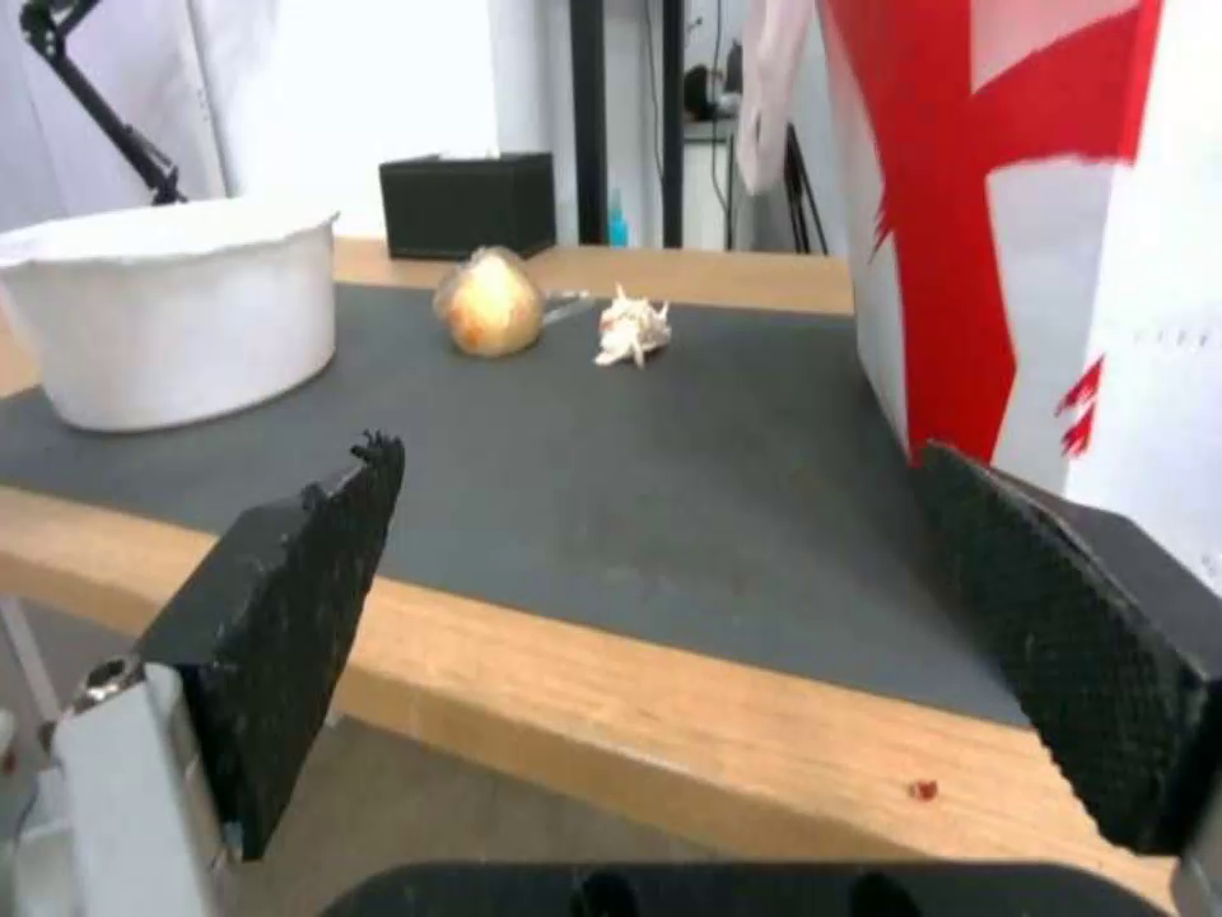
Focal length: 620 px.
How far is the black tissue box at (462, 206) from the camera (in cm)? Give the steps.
Physical size ≈ 22.8 cm
Endpoints: (384, 211), (554, 202)
Apparent size = √((554 − 384)² + (211 − 202)²) = 170 px
Depth = focal length × physical size ÷ apparent size = 620 × 22.8 ÷ 170 = 83.2 cm
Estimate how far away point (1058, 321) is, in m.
0.196
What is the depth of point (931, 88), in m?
0.223
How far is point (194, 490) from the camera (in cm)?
37.4
